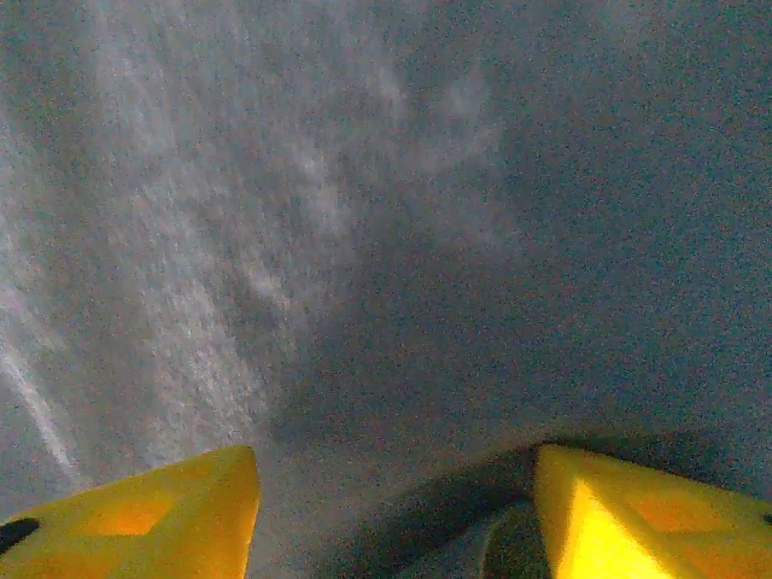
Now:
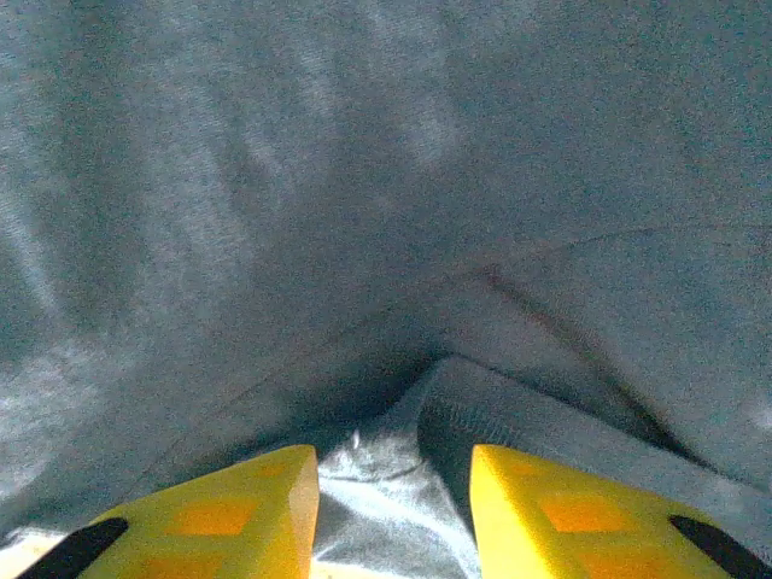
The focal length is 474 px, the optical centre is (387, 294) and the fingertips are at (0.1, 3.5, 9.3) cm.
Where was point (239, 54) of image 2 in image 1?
[226, 172]
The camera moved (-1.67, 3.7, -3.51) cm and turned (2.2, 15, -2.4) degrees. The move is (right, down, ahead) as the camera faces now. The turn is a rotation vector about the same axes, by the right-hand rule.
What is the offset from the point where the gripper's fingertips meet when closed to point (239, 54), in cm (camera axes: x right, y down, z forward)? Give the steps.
Match in image 1: (226, 172)
Lens distortion: small
Without the rotation = (226, 172) rotated by (-2.2, -15, 2.4) degrees = (79, 166)
Shift in x = 79 - 239 = -160 px
Pixels from centre = 79 - 387 = -308 px
Depth = (focal length · move right - pixels from centre · move ahead) / shift = (474 · (-1.67) - (-308) · (-3.51)) / (-160) = (-791.58 - 1081.08) / (-160) = -1872.66 / (-160) = 11.7 cm
Right of the camera = (x - centre x) · depth / focal length = (239 - 387) · 11.7 / 474 = -3.7 cm
Down from the camera = (y - centre y) · depth / focal length = (54 - 294) · 11.7 / 474 = -5.9 cm
From the fingertips = (right, down, depth) - fingertips = (-3.7, -5.9, 11.7) - (0.1, 3.5, 9.3) = (-3.8, -9.4, 2.4) cm
Between the fingers? no
